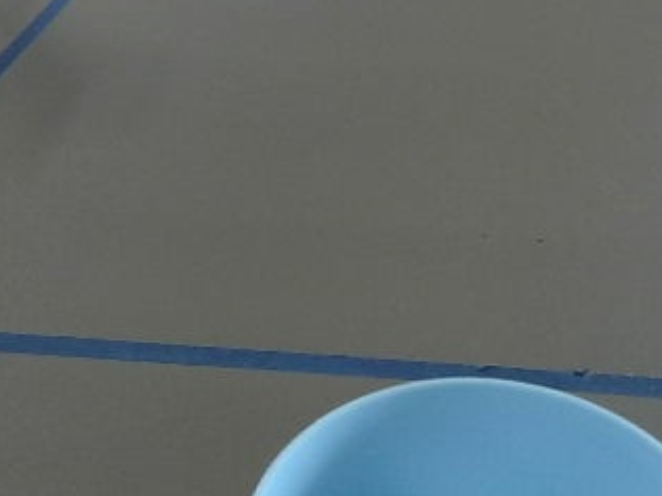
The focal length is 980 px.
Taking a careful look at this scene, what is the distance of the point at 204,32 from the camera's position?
21.47 inches

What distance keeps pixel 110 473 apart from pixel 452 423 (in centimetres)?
13.1

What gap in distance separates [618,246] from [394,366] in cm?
11.5

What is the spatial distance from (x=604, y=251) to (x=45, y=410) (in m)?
0.21

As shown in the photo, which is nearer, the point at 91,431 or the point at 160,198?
the point at 91,431

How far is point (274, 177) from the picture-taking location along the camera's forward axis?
0.41 m

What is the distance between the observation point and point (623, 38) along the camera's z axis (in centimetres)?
55.1

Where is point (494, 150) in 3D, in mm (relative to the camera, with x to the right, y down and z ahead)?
(73, -43, 437)

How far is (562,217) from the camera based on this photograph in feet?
1.29

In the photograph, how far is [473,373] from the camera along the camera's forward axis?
0.31 m

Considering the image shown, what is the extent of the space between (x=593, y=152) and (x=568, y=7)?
0.601 feet

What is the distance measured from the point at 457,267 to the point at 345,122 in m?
0.12

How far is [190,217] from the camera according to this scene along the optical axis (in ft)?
1.28

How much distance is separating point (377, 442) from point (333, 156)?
265 millimetres

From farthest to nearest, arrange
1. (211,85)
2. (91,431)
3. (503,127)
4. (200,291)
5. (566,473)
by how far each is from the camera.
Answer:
(211,85) > (503,127) > (200,291) > (91,431) > (566,473)

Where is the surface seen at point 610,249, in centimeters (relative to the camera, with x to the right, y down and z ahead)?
(10.7, 0.0, 37.2)

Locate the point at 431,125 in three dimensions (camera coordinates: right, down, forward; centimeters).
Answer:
(4.7, -5.7, 45.8)

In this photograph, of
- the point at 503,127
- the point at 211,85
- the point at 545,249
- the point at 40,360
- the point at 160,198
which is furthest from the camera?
the point at 211,85

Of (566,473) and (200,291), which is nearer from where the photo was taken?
(566,473)

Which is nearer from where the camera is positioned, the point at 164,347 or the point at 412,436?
the point at 412,436

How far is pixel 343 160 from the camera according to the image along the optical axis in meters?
0.43

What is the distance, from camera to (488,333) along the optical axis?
1.079 feet

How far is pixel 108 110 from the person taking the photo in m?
0.47
